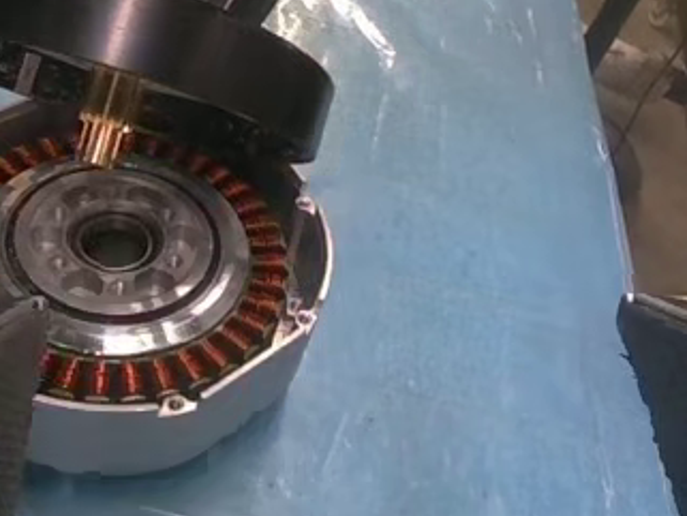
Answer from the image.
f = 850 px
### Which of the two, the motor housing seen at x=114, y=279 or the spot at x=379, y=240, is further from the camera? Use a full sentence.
Ranking the motor housing seen at x=114, y=279 and the spot at x=379, y=240 by depth, the farther comes out as the spot at x=379, y=240.

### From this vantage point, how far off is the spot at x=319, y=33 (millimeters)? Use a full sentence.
As far as I can tell, the spot at x=319, y=33 is 297 millimeters from the camera.

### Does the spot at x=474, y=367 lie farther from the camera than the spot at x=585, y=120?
No.

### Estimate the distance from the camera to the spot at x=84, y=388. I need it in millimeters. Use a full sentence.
The distance from the camera to the spot at x=84, y=388 is 152 millimeters.

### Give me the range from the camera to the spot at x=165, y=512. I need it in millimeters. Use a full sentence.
As far as I can tell, the spot at x=165, y=512 is 169 millimeters from the camera.

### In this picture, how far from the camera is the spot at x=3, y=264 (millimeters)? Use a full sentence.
The spot at x=3, y=264 appears at a camera distance of 161 millimeters.

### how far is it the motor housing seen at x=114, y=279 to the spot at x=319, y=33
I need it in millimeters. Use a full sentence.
distance from the motor housing seen at x=114, y=279 to the spot at x=319, y=33 is roughly 158 millimeters

